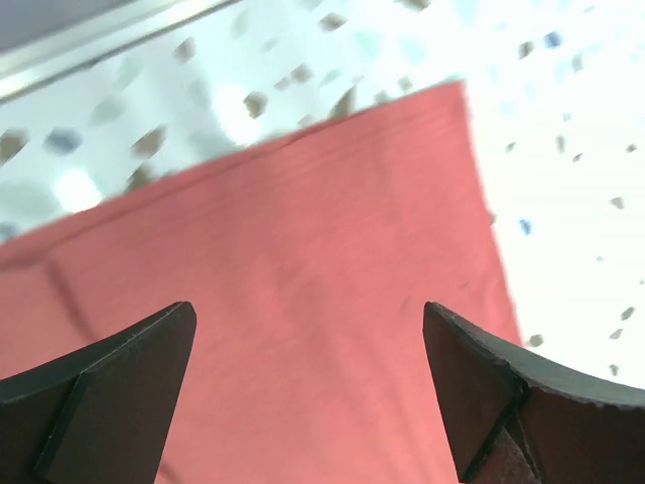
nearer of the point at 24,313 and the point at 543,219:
the point at 24,313
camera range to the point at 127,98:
22.5 cm
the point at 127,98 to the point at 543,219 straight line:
32.4 cm
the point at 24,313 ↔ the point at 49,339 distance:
2.1 cm
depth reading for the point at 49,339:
23.9 cm
